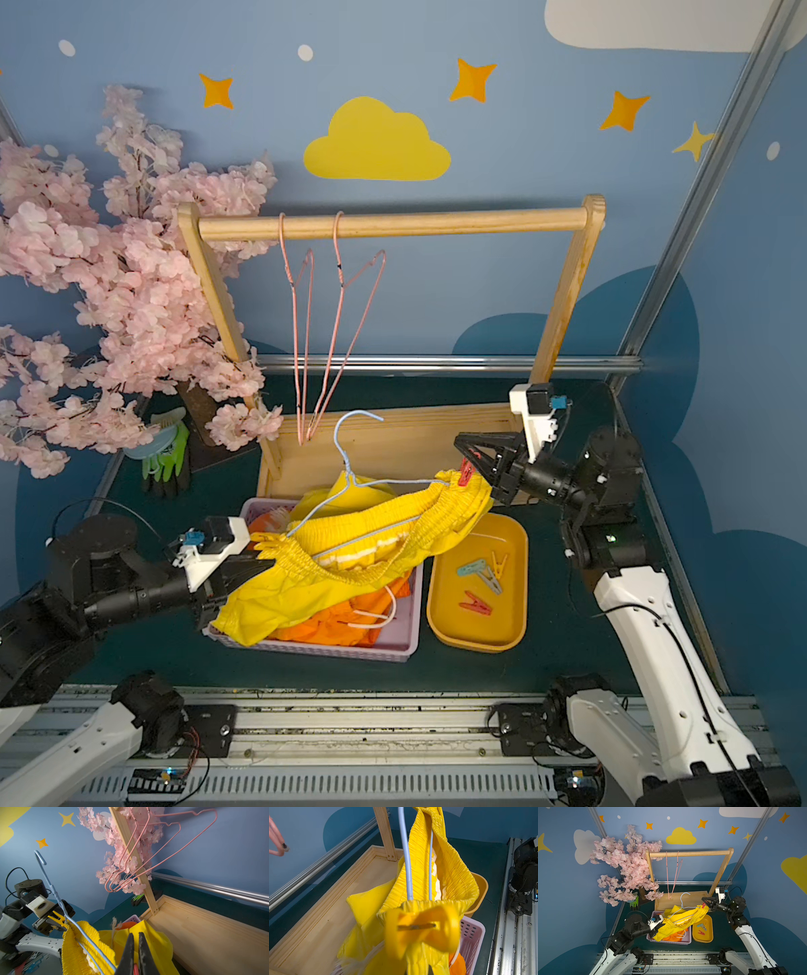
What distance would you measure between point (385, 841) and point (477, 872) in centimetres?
39.9

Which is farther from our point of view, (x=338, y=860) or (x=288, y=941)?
(x=338, y=860)

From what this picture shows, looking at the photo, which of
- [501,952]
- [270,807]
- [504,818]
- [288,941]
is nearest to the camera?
[501,952]

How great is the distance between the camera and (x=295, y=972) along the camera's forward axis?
0.405 m

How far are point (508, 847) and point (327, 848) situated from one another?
806 millimetres

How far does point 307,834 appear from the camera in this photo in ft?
1.888

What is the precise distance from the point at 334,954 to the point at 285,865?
368 mm

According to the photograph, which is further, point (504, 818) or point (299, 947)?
point (504, 818)

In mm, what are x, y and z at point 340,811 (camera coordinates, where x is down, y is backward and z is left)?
(-336, -661, 280)

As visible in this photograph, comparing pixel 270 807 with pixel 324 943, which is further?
pixel 270 807

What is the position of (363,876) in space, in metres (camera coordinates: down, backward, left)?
(-0.054, -0.600, 0.163)

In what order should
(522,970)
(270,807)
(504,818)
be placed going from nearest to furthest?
(522,970)
(270,807)
(504,818)

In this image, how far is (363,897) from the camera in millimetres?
264

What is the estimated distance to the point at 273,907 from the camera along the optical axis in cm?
51.5

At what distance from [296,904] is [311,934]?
0.172 meters

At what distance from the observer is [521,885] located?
0.387 metres

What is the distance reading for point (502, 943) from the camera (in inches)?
14.04

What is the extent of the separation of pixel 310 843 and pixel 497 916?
28.73 inches

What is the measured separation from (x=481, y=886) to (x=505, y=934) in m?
0.148

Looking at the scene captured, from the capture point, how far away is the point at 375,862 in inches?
25.59

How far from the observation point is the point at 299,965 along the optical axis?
414 mm

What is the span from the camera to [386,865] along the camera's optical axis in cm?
62.4

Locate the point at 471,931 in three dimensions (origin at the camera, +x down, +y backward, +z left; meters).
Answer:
(0.099, -0.343, -0.176)
